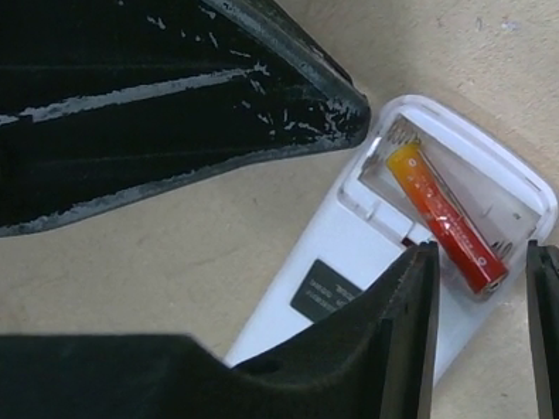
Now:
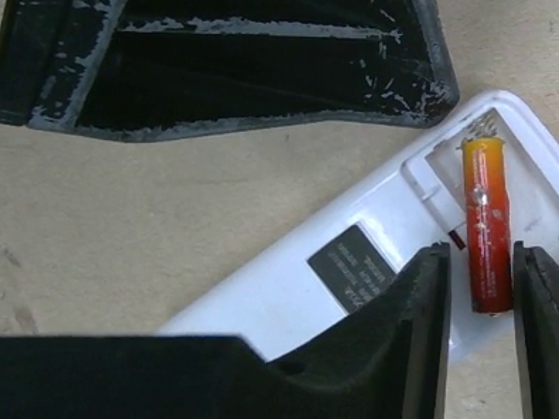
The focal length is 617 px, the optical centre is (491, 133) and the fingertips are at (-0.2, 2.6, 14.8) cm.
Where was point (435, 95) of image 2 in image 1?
[339, 112]
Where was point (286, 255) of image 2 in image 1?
[273, 305]
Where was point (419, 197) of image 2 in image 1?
[363, 217]
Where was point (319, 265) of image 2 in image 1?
[301, 305]
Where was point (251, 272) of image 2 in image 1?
[250, 329]
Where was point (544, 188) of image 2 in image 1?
[480, 174]
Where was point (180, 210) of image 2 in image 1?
[192, 293]
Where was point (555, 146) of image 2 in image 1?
[473, 131]
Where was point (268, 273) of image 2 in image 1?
[262, 326]
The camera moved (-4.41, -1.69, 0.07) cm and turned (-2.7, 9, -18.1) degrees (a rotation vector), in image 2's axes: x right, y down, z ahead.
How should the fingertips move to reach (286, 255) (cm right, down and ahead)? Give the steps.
In image 1: (273, 305)
Lens distortion: small
Without the rotation = (273, 305) rotated by (2.7, -9, 18.1) degrees = (118, 190)
Parallax in x = 118 − 286 = -168 px
Pixels from centre = 118 − 491 = -373 px
Depth = (focal length × move right − pixels from centre × move ahead) / parallax = (617 × (-4.41) − (-373) × 0.07) / (-168) = (-2720.97 − (-26.11)) / (-168) = -2694.86 / (-168) = 16.0 cm
Right of the camera = (x − centre x) × depth / focal length = (286 − 491) × 16.0 / 617 = -5.3 cm
Down from the camera = (y − centre y) × depth / focal length = (255 − 133) × 16.0 / 617 = 3.2 cm
Offset = (right, down, depth) − fingertips = (-5.3, 3.2, 16.0) − (-0.2, 2.6, 14.8) = (-5.1, 0.6, 1.2) cm
Is that point where the fingertips would close? no
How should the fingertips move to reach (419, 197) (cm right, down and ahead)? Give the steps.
In image 1: (363, 217)
Lens distortion: small
Without the rotation = (363, 217) rotated by (2.7, -9, 18.1) degrees = (243, 130)
Parallax in x = 243 − 419 = -176 px
Pixels from centre = 243 − 491 = -248 px
Depth = (focal length × move right − pixels from centre × move ahead) / parallax = (617 × (-4.41) − (-248) × 0.07) / (-176) = (-2720.97 − (-17.36)) / (-176) = -2703.61 / (-176) = 15.4 cm
Right of the camera = (x − centre x) × depth / focal length = (419 − 491) × 15.4 / 617 = -1.8 cm
Down from the camera = (y − centre y) × depth / focal length = (197 − 133) × 15.4 / 617 = 1.6 cm
Offset = (right, down, depth) − fingertips = (-1.8, 1.6, 15.4) − (-0.2, 2.6, 14.8) = (-1.6, -1.0, 0.6) cm
Is that point where the fingertips would close? maybe
